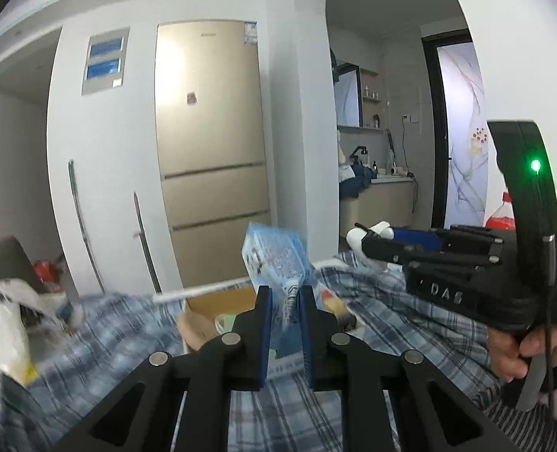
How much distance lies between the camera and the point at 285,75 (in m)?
1.328

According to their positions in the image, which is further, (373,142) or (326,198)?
(373,142)

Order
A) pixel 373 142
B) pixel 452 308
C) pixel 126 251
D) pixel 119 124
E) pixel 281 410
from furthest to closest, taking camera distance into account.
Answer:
pixel 373 142
pixel 126 251
pixel 119 124
pixel 281 410
pixel 452 308

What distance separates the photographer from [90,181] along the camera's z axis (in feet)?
3.999

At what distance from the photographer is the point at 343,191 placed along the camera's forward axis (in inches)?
59.04

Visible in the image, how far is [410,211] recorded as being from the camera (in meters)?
1.776

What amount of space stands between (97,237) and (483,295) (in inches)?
72.26

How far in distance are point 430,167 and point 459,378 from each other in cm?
200.3

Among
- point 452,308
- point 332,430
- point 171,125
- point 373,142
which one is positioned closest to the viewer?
point 452,308

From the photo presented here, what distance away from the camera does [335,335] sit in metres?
0.081

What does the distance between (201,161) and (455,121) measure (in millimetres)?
1895

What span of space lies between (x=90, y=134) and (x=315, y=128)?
1475mm

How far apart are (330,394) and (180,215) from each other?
101.7 cm

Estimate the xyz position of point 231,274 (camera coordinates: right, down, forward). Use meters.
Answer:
(-0.251, 0.257, 1.232)

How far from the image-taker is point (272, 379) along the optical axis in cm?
26.0

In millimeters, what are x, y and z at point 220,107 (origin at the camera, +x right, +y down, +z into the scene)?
(-275, -557, 1010)

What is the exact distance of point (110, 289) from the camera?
141.9cm

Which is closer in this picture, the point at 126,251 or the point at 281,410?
the point at 281,410

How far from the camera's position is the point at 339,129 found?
1.823 metres

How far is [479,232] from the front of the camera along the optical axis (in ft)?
0.483

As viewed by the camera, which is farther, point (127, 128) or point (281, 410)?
point (127, 128)

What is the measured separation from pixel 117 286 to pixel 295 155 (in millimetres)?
1569

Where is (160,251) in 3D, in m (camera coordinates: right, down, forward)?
(-0.830, 0.178, 1.529)
